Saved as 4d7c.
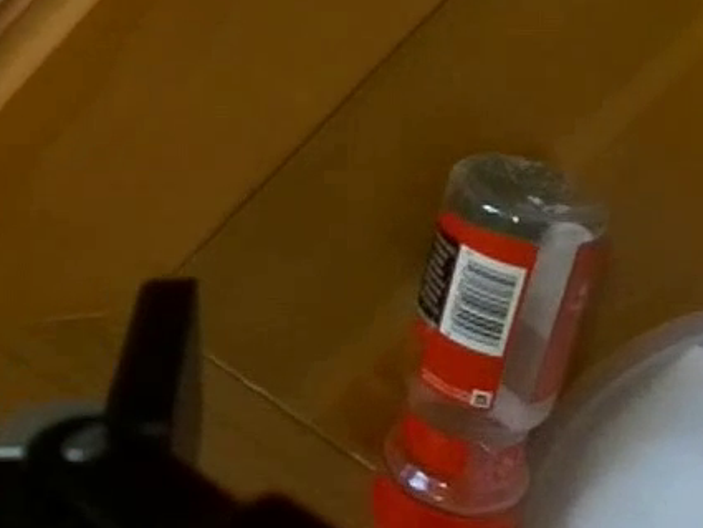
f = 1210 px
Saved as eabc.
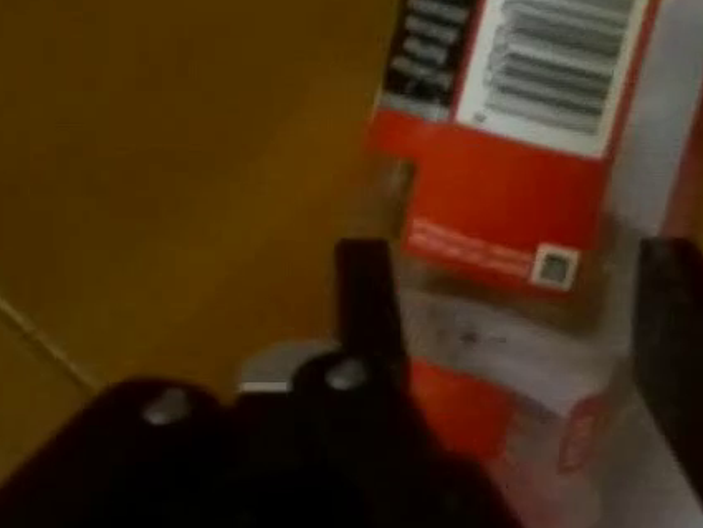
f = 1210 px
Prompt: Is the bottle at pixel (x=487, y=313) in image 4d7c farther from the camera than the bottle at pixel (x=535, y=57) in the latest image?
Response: yes

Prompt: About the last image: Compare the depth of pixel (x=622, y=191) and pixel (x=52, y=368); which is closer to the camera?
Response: pixel (x=622, y=191)

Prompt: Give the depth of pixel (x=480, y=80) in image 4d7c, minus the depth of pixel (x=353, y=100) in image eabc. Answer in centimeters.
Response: 17.4

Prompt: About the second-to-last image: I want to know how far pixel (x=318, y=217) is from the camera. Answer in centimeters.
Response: 40.5

